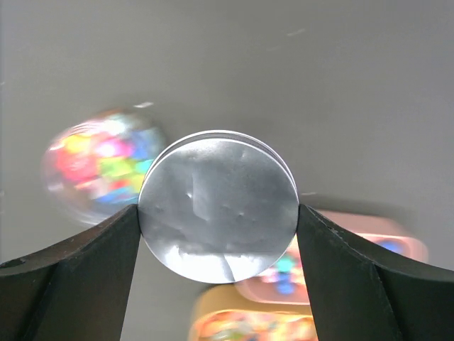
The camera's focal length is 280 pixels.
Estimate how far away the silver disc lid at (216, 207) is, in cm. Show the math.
Real span ≈ 8.1 cm
Edge pixels: (138, 207), (298, 207)
Span in the image = 298 - 138 = 160 px
Distance = focal length × real span / span in the image = 280 × 8.1 / 160 = 14.2 cm
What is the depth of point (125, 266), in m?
0.121
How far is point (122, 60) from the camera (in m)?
0.227
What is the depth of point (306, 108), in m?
0.257
